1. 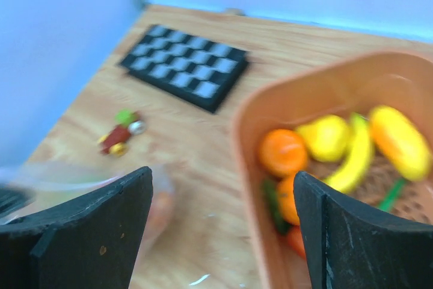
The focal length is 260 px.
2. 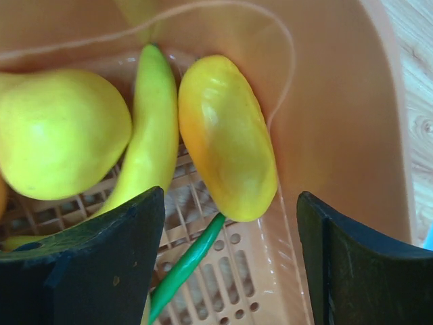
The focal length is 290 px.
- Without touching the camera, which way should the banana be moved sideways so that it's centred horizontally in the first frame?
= left
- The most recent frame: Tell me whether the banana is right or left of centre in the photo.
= left
